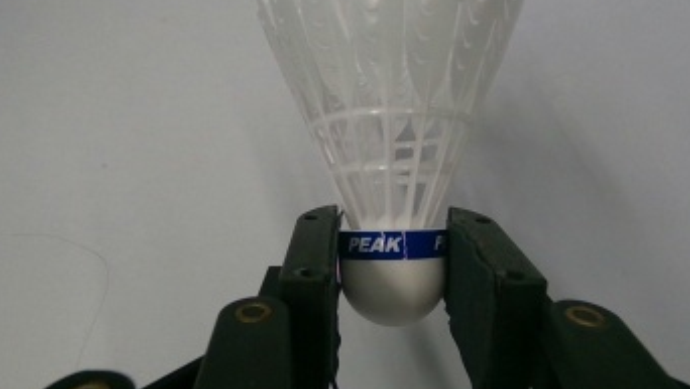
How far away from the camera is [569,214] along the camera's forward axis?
140 millimetres

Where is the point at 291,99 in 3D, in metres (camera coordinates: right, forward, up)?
(-0.021, 0.172, 0.037)

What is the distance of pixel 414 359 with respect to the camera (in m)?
0.13

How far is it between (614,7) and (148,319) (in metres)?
0.20

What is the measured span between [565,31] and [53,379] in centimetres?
22.3

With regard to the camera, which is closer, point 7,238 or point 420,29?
point 420,29

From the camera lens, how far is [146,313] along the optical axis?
0.15 m

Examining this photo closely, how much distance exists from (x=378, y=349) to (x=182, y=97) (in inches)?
4.98

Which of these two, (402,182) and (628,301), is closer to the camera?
(402,182)

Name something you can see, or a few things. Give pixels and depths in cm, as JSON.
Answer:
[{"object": "shuttlecock", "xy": [396, 119], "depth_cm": 8.7}]

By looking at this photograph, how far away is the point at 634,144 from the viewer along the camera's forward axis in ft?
0.48

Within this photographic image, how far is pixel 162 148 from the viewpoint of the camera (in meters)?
0.17

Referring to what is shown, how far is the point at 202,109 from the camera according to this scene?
0.18 m

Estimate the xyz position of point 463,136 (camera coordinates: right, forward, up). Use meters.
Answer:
(0.025, 0.092, 0.012)

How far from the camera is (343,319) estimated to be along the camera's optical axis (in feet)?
0.46

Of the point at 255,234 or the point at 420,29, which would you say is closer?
the point at 420,29

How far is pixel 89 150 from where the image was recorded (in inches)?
7.09
